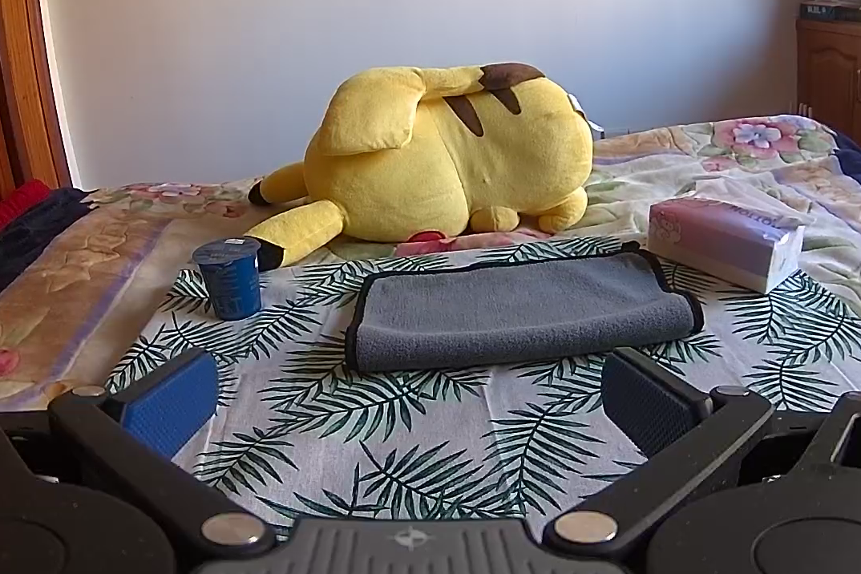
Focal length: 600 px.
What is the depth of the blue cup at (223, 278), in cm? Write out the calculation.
Real size ≈ 5.2 cm
Edges: (203, 279), (258, 277)
Apparent size = √((258 - 203)² + (279 - 277)²) = 55 px
Distance from the camera = focal length × real size / apparent size = 600 × 5.2 / 55 = 56.7 cm
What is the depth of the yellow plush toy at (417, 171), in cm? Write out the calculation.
Real size ≈ 21.1 cm
Edges: (405, 67), (425, 231)
Apparent size = √((425 - 405)² + (231 - 67)²) = 165 px
Distance from the camera = focal length × real size / apparent size = 600 × 21.1 / 165 = 76.7 cm
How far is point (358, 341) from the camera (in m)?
0.45
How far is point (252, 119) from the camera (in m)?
1.74
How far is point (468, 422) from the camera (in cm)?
38.5
